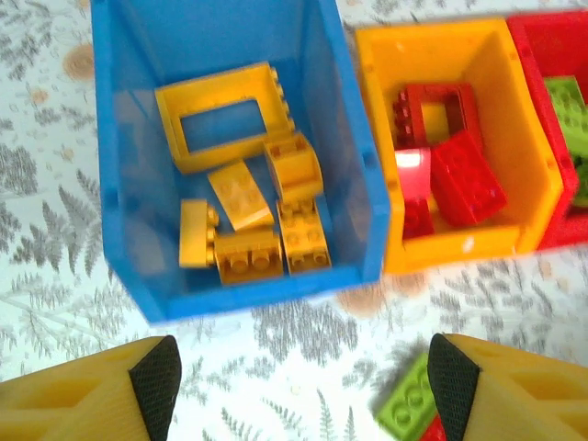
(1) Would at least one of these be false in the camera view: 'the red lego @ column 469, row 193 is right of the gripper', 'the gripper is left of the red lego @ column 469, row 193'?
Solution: no
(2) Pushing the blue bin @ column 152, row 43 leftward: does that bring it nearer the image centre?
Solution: no
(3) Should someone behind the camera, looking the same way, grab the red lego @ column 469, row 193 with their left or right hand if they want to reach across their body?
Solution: left
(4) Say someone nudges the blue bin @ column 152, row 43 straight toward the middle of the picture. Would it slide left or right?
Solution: right
